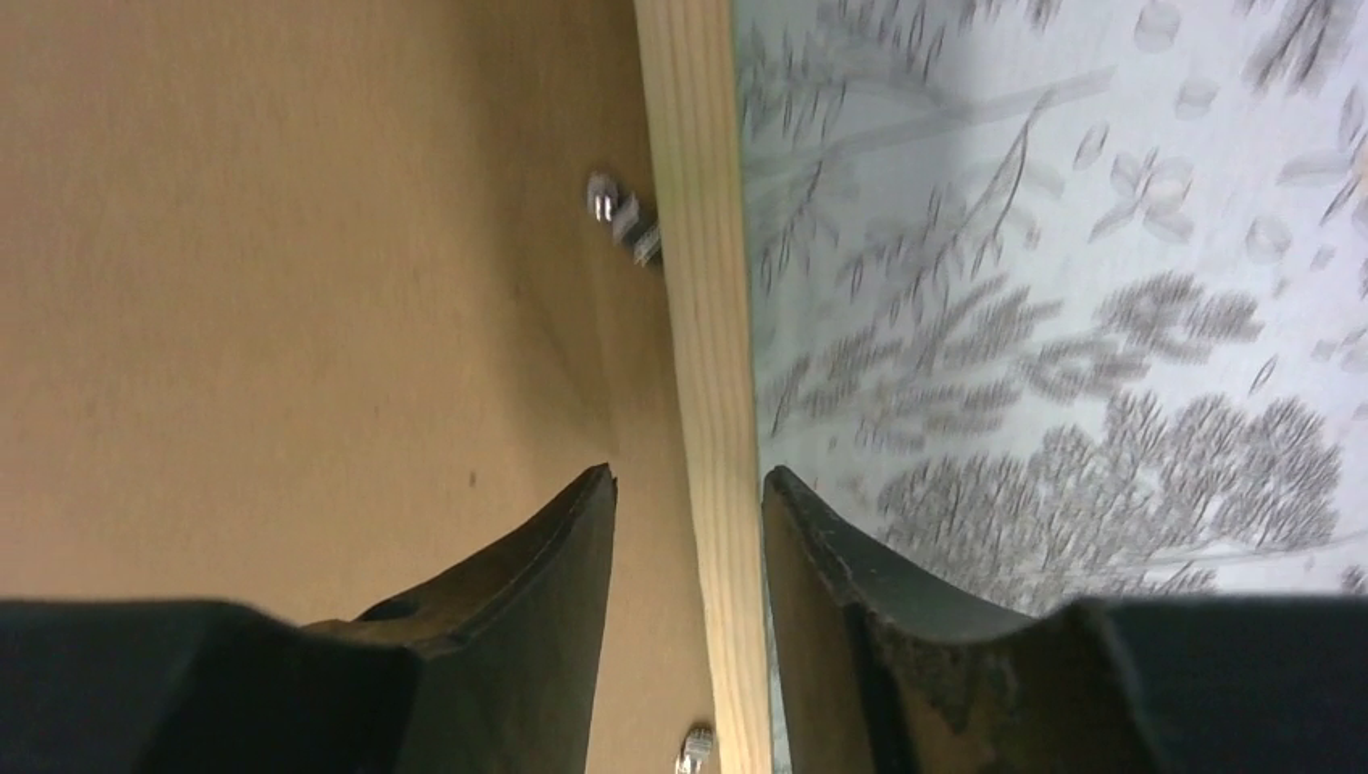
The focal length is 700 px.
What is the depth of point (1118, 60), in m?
0.124
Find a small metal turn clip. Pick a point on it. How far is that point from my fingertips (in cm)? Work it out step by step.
Where the fingertips would meet: pixel (686, 481), depth ≈ 14.9 cm
Small metal turn clip: pixel (620, 210), depth ≈ 14.0 cm
Ahead = object depth - fingertip depth = 14.0 - 14.9 = -0.9 cm
Right of the fingertips ≈ -1.3 cm
Down from the fingertips ≈ -5.5 cm
Straight-line distance = √(ahead² + right² + down²) = √((-0.9)² + (-1.3)² + (-5.5)²) = 5.7 cm
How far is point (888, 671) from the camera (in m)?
0.053
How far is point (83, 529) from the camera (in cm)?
18.8
